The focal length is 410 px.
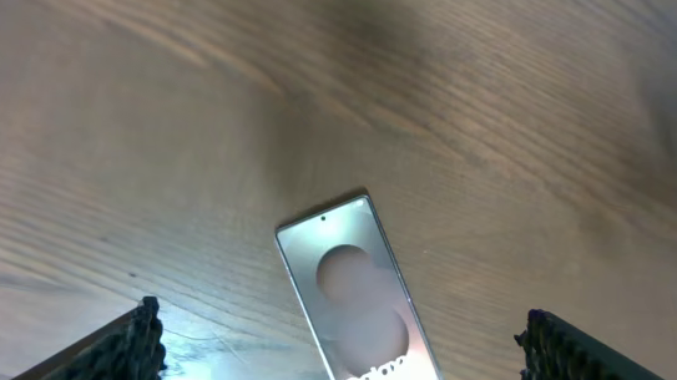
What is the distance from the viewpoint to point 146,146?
0.30m

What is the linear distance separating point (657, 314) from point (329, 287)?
12.56 inches

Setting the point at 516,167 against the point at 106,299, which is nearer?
the point at 106,299

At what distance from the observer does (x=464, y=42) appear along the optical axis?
358mm

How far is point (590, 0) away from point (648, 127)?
14.0cm

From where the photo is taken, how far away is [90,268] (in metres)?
0.28

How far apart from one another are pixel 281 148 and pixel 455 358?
22.0cm

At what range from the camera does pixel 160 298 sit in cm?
29.1

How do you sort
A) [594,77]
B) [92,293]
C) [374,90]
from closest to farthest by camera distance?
[92,293] → [374,90] → [594,77]

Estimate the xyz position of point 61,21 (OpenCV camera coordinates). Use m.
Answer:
(-0.199, -0.121, 0.296)

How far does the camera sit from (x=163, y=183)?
299mm

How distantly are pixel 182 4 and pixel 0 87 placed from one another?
137mm

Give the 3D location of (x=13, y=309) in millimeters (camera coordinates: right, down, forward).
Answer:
(-215, 79, 273)

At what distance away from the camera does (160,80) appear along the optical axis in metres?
0.30

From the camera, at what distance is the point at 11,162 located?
282 millimetres

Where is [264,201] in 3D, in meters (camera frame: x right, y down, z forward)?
(-0.056, 0.009, 0.311)

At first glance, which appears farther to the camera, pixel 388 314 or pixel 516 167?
pixel 516 167

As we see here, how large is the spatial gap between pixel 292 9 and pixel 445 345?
0.988 feet

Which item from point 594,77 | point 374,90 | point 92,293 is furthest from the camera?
point 594,77

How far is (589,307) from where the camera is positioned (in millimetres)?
356

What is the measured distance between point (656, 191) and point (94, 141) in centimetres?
49.6

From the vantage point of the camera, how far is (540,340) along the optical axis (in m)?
0.09

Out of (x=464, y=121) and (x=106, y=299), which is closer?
(x=106, y=299)
